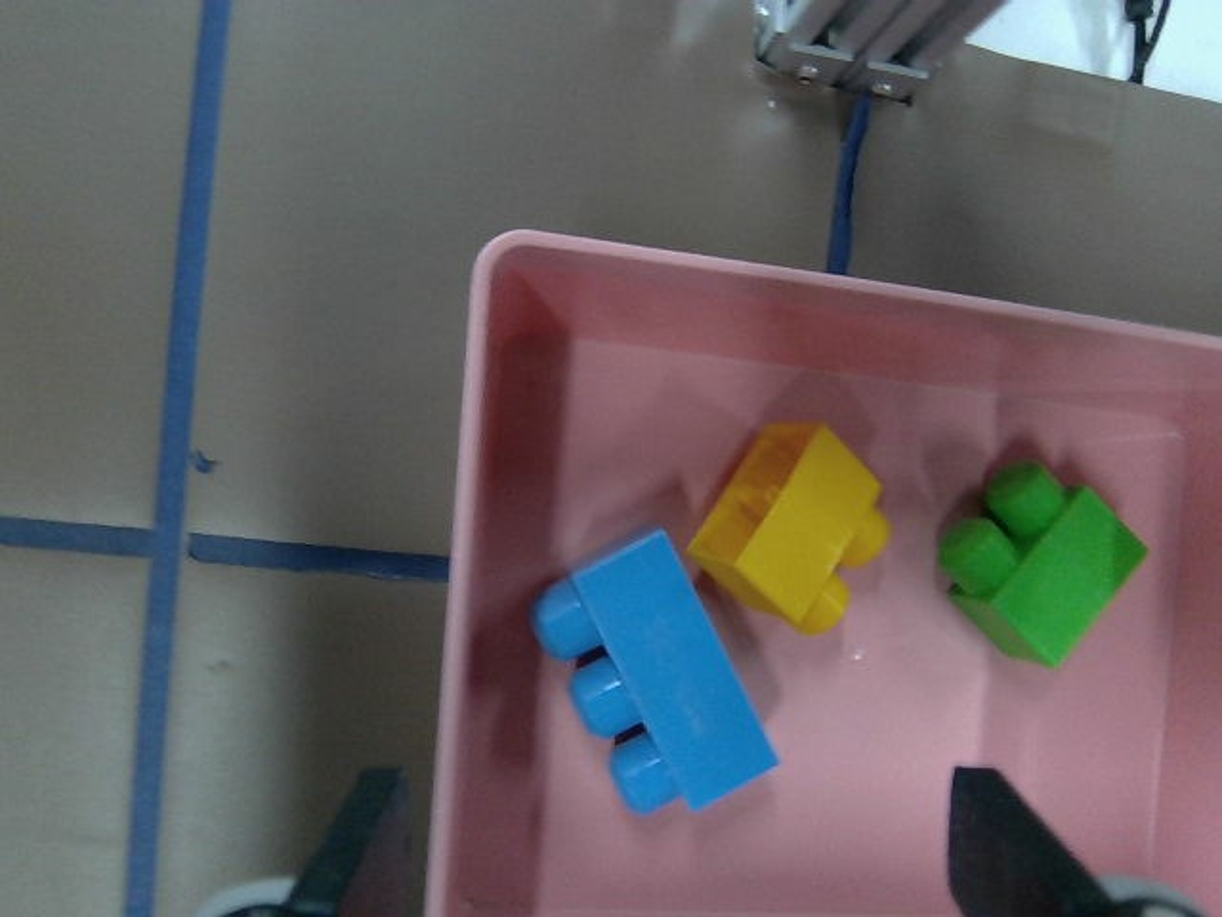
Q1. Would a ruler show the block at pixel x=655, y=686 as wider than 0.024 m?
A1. yep

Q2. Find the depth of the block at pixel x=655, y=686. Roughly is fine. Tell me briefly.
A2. The distance between the lens and the block at pixel x=655, y=686 is 31 cm.

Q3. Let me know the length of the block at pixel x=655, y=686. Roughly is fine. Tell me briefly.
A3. At full length, the block at pixel x=655, y=686 measures close to 10 cm.

